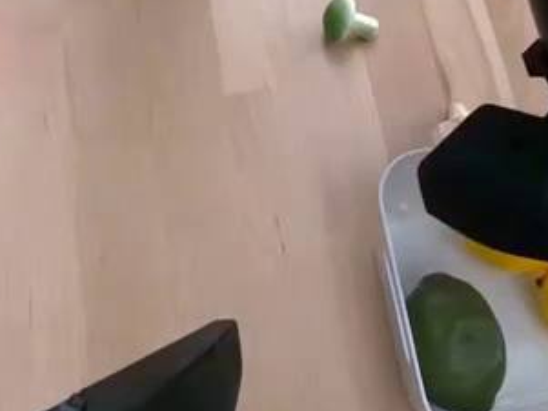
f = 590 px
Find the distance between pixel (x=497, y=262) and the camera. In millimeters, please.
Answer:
Approximately 317 millimeters.
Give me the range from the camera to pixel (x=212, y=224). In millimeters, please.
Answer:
The depth is 363 millimeters.
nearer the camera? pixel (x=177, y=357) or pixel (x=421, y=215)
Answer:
Pixel (x=177, y=357) is closer to the camera.
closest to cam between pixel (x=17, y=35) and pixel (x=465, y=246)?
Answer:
Pixel (x=465, y=246) is nearer the lens.
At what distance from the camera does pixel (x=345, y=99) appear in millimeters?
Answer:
Around 389 millimeters.
